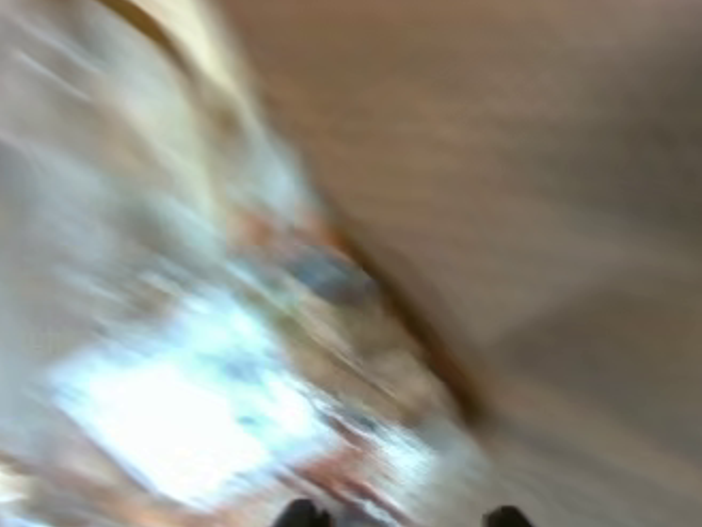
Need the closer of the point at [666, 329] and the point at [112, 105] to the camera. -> The closer one is the point at [666, 329].
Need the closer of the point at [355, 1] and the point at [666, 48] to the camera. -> The closer one is the point at [666, 48].
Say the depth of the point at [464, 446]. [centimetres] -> Its depth is about 16.2 cm.
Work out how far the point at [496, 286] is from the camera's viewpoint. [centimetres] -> Close to 15.4 cm.
